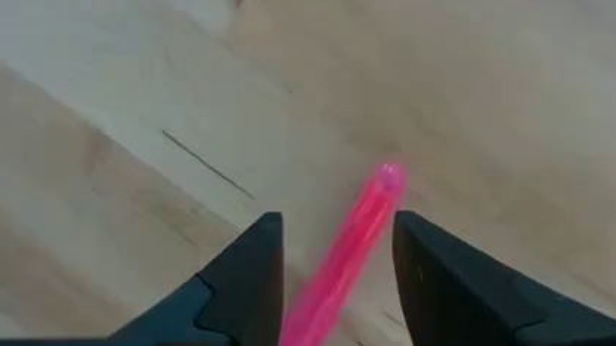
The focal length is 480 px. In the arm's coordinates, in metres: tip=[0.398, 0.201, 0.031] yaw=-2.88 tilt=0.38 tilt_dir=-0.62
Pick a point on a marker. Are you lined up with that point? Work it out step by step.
Marker: pixel (341, 268)
Where the gripper would land: (365, 208)
Error right in the picture ≈ -0.006 m
Error up in the picture ≈ -0.018 m
Picture right, in the arm's axes = (cos(yaw), sin(yaw)) = (cos(-2.88), sin(-2.88)) = (-0.966, -0.259)
Picture up, in the arm's axes = (-sin(yaw), cos(yaw)) = (0.259, -0.966)
Move = error right · picture right + error up · picture up = -0.006 · (-0.966, -0.259) + (-0.018) · (0.259, -0.966) = (0.001, 0.019) m
New position = tip + move = (0.398, 0.201) + (0.001, 0.019) = (0.399, 0.220) m
Length of the move = √(0.001² + 0.019²) = 0.019 m
Lined up (within 0.02 m)? 0.019 < 0.02, so yes
